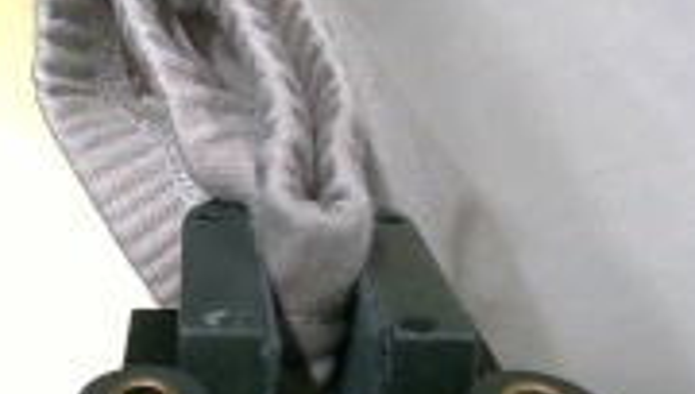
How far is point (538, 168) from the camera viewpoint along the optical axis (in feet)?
0.628

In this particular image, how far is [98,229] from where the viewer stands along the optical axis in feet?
0.574

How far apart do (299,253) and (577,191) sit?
11.7 cm

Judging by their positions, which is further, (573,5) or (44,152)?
(573,5)

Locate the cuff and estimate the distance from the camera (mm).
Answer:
(183, 9), 110 mm

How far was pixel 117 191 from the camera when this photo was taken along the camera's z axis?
0.332ft

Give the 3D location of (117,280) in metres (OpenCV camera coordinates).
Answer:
(-0.048, 0.017, 0.170)

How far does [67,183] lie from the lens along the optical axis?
0.590 feet

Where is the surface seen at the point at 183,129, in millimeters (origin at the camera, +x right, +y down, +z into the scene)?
(-19, -8, 96)

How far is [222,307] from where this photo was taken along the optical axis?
0.247 feet

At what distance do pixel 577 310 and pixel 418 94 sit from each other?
5.9cm

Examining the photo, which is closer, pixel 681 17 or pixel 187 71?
pixel 187 71

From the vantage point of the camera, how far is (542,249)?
0.182 metres

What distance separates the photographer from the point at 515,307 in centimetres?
17.5

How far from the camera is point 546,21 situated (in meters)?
0.212

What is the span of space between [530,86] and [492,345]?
64 millimetres

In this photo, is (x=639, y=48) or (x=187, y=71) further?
(x=639, y=48)
